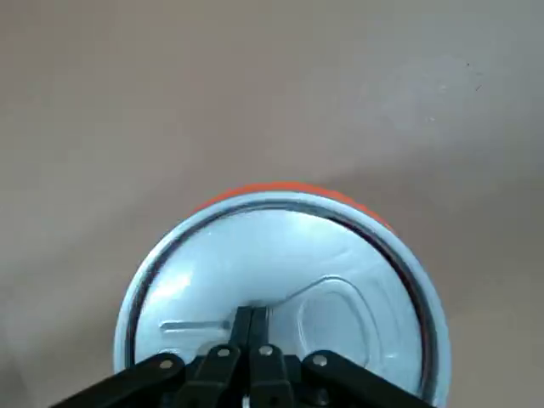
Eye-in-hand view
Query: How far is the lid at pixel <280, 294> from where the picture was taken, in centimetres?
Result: 16.1 cm
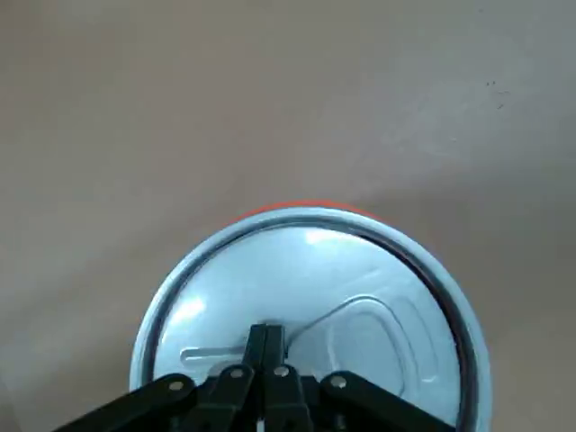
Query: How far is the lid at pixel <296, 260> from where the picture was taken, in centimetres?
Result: 16.3 cm
